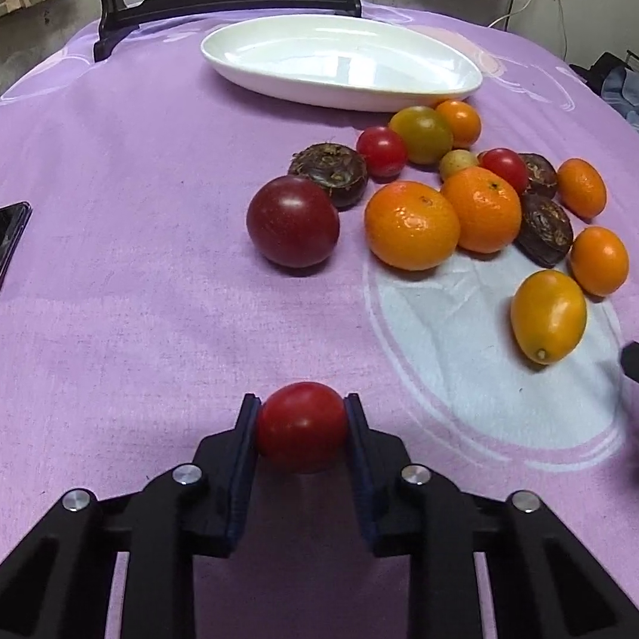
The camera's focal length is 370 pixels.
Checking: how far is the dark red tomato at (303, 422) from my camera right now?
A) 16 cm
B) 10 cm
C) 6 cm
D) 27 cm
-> B
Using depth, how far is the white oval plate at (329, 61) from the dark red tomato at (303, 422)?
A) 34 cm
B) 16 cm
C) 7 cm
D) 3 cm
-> A
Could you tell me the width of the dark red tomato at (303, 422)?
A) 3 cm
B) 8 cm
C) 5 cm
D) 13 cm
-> A
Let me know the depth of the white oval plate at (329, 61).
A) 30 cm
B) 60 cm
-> A
